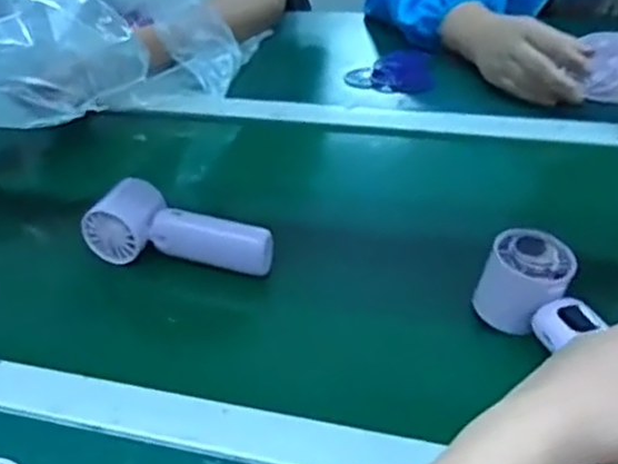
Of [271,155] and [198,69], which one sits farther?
[271,155]

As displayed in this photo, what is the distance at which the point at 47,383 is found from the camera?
0.527 metres

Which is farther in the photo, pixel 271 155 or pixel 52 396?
pixel 271 155

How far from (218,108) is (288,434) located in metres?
0.467

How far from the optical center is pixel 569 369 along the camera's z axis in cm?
38.5

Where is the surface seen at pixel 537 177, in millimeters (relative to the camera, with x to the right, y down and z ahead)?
(288, -68, 1060)

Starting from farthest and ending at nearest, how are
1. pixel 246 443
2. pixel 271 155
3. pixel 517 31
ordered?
pixel 271 155, pixel 517 31, pixel 246 443

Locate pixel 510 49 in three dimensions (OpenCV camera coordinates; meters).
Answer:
(0.208, -0.190, 0.869)

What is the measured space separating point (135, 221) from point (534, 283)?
0.308 metres

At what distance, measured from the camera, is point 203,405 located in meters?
0.507

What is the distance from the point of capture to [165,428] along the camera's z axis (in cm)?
48.7

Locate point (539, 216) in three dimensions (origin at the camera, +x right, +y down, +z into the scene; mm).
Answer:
(292, -19, 1061)

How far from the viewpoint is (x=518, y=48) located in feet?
2.827

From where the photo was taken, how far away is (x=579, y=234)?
42.28 inches

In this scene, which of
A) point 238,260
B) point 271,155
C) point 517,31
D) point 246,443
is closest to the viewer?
point 246,443

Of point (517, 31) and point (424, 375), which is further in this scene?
point (517, 31)

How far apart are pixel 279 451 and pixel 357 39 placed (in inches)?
30.76

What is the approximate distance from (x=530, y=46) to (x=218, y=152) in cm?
37.1

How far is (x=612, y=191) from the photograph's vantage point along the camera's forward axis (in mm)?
1053

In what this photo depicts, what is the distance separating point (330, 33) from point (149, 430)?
83.2 cm

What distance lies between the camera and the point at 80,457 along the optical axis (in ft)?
1.544

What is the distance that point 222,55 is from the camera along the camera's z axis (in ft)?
2.916

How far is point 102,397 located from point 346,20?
837 millimetres
